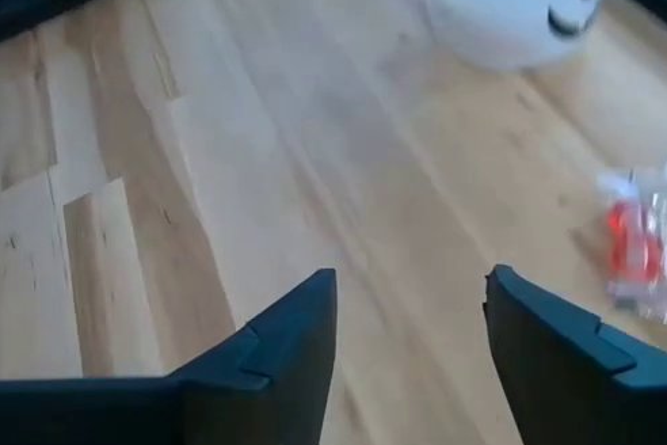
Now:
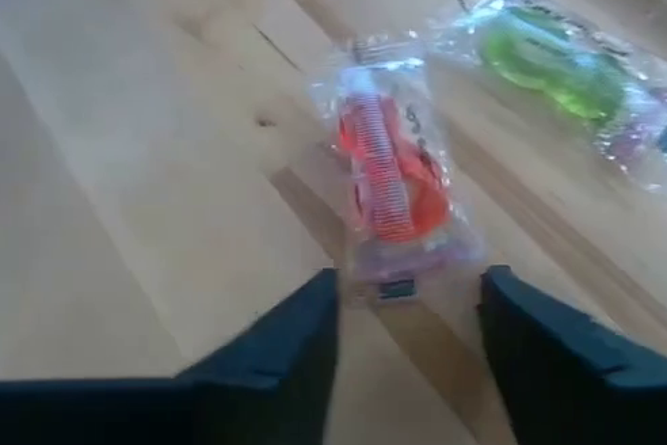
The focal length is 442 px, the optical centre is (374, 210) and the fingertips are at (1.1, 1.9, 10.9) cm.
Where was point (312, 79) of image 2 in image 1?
[595, 183]
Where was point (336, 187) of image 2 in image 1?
[604, 244]
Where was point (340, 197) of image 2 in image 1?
[606, 249]
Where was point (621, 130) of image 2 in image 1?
out of view
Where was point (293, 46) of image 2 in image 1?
[580, 161]
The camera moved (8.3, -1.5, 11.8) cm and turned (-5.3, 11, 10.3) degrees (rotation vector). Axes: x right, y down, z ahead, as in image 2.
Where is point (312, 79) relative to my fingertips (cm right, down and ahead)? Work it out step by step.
Match in image 1: (595, 183)
Lens distortion: small
Without the rotation = (595, 183) rotated by (5.3, -11, -10.3) degrees = (488, 115)
Parallax in x = 488 − 312 = 176 px
Pixels from centre = 488 − 374 = 114 px
Depth = (focal length × move right − pixels from centre × move ahead) ÷ parallax = (442 × 8.3 − 114 × 11.8) ÷ 176 = (3668.6 − 1345.2) ÷ 176 = 2323.4 ÷ 176 = 13.2 cm
Right of the camera = (x − centre x) × depth ÷ focal length = (312 − 374) × 13.2 ÷ 442 = -1.9 cm
Down from the camera = (y − centre y) × depth ÷ focal length = (79 − 210) × 13.2 ÷ 442 = -3.9 cm
Offset = (right, down, depth) − fingertips = (-1.9, -3.9, 13.2) − (1.1, 1.9, 10.9) = (-3.0, -5.8, 2.3) cm
If I closed now, would that point be between the fingertips? no
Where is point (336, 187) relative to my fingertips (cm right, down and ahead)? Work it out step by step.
Match in image 1: (604, 244)
Lens distortion: small
Without the rotation = (604, 244) rotated by (5.3, -11, -10.3) degrees = (504, 171)
Parallax in x = 504 − 336 = 168 px
Pixels from centre = 504 − 374 = 130 px
Depth = (focal length × move right − pixels from centre × move ahead) ÷ parallax = (442 × 8.3 − 130 × 11.8) ÷ 168 = (3668.6 − 1534) ÷ 168 = 2134.6 ÷ 168 = 12.7 cm
Right of the camera = (x − centre x) × depth ÷ focal length = (336 − 374) × 12.7 ÷ 442 = -1.1 cm
Down from the camera = (y − centre y) × depth ÷ focal length = (187 − 210) × 12.7 ÷ 442 = -0.7 cm
Offset = (right, down, depth) − fingertips = (-1.1, -0.7, 12.7) − (1.1, 1.9, 10.9) = (-2.2, -2.6, 1.8) cm
If I closed now, would that point be between the fingertips? no
